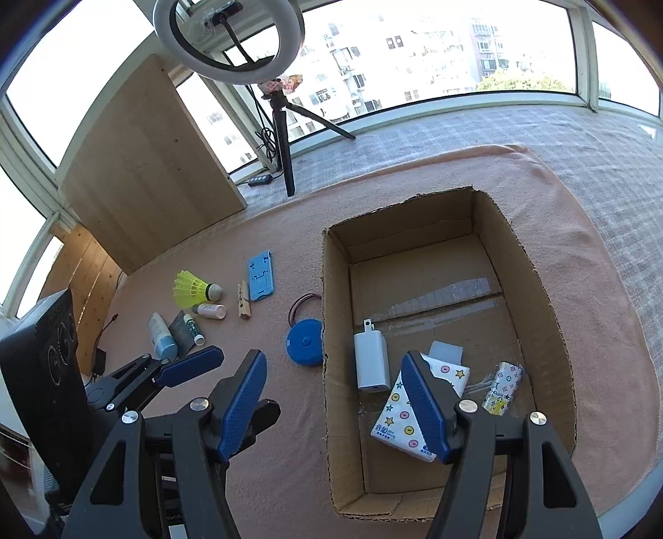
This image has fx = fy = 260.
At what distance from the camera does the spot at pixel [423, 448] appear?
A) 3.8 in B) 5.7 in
B

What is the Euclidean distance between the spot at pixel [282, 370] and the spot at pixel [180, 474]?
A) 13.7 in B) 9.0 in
B

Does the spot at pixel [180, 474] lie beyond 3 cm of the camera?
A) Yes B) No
A

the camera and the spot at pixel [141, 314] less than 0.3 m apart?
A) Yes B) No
B

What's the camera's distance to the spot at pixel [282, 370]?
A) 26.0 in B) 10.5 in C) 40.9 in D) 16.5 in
B

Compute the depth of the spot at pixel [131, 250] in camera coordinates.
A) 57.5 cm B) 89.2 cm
A

